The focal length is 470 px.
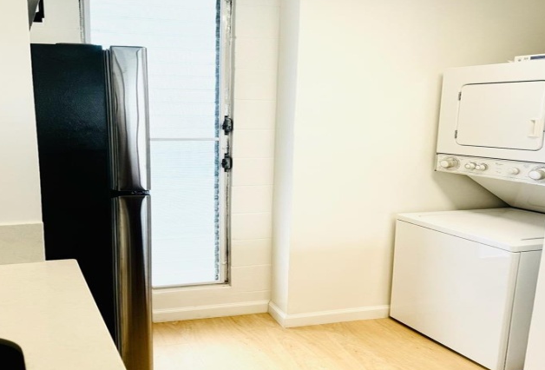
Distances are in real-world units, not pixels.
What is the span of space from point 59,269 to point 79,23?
2.02 m

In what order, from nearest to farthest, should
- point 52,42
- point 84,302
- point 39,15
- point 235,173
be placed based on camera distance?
point 84,302, point 39,15, point 52,42, point 235,173

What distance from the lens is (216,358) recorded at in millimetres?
2694

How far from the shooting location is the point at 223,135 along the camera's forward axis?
10.2 ft

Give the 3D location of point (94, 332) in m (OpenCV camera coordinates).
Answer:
(-0.30, 0.25, 0.80)

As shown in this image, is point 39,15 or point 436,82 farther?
point 436,82

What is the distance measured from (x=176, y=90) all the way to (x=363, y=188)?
1360 millimetres

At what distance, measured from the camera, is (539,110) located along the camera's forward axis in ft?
8.34

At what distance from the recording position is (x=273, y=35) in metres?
3.03

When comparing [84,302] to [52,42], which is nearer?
[84,302]

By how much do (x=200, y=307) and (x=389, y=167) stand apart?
157 centimetres

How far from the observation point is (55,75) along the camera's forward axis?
5.93 feet

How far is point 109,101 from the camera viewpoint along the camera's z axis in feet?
6.36

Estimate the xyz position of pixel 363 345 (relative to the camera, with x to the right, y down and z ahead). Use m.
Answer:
(0.54, 0.96, 2.91)

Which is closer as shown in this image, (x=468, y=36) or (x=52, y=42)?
(x=52, y=42)

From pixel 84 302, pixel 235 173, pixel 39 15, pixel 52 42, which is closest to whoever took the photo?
pixel 84 302

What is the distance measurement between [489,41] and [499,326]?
5.98 feet

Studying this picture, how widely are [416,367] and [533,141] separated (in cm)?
136

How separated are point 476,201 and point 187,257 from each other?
2.04 m

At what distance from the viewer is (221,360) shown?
8.78 feet

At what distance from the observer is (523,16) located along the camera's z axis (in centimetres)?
323

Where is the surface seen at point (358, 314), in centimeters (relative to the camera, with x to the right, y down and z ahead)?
(58, 87, 327)

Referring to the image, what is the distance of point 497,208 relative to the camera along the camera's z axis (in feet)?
11.2
